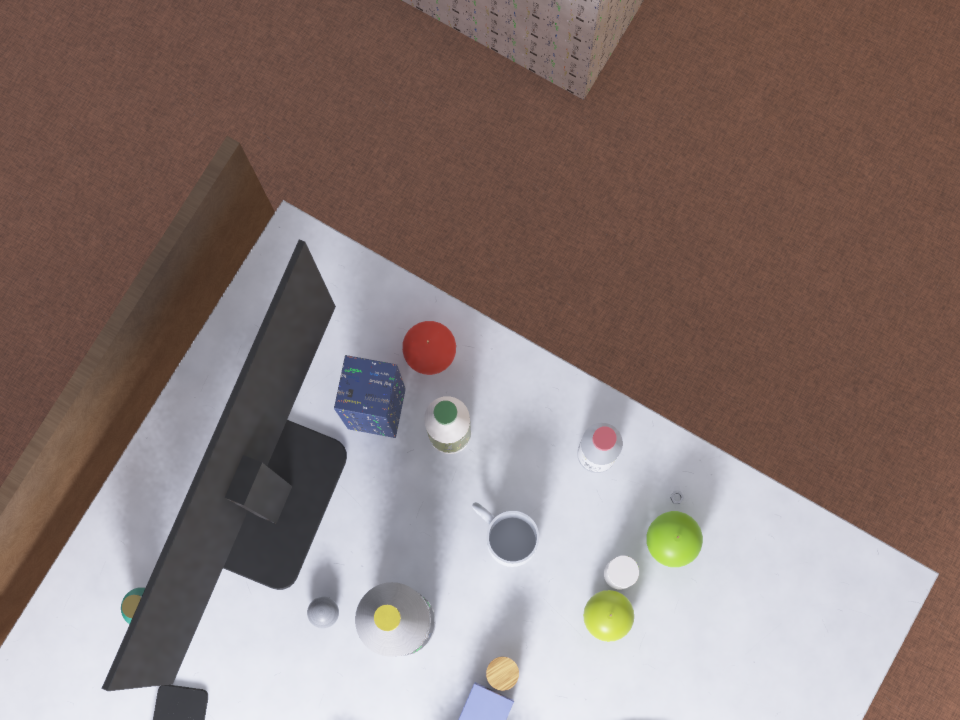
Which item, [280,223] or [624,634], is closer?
[624,634]

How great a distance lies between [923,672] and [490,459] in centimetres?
109.0

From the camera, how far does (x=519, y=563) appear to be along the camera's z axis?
1.990 meters

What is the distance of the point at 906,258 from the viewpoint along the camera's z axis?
285.1 centimetres

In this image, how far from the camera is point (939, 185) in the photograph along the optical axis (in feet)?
9.439

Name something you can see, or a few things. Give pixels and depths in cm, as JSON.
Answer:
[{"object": "monitor", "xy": [245, 484], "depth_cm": 179.3}, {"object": "mug", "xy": [510, 536], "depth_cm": 205.3}]

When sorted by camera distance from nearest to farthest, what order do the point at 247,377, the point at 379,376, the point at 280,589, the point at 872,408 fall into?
1. the point at 247,377
2. the point at 379,376
3. the point at 280,589
4. the point at 872,408

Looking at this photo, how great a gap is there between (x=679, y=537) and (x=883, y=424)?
0.948m

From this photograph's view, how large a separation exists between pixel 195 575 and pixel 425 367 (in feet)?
1.432

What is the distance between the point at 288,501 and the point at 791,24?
59.10 inches

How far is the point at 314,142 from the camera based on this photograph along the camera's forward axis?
114.43 inches

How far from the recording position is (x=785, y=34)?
293.8 cm

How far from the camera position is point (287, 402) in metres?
1.948

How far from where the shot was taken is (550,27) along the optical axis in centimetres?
267.7

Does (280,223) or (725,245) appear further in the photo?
(725,245)

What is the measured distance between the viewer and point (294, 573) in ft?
6.696

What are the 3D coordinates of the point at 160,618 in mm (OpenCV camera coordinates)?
(-363, 294, 1714)

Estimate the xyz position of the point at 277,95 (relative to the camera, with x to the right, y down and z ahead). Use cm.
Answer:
(-39.3, -51.3, 292.5)
